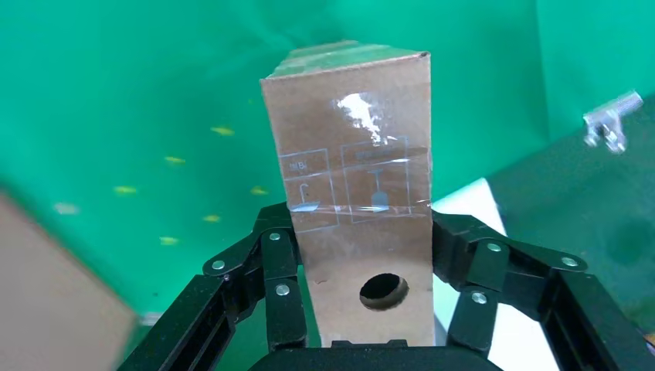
[request] From the camera's point of view, is point <270, 151> or point <146, 92> farther away?
[reply] point <270, 151>
[request] Can you tell how far point <95, 160> is from the camera? Measure in millimeters.
[reply] about 317 millimetres
[request] Give the 3D distance separating point <205, 19> and point <146, 92>. Measure in millimeters.
[reply] about 83 millimetres
[request] Need to know how much deeper point <476, 82> is than point <205, 19>. Measure in millimeters.
[reply] about 76 millimetres
[request] Along the viewing direction, how far away is point <152, 154>? Measure in millimeters.
[reply] about 326 millimetres
[request] How far is point <141, 141> from where the picture was taken? Measure in millimeters.
[reply] about 318 millimetres
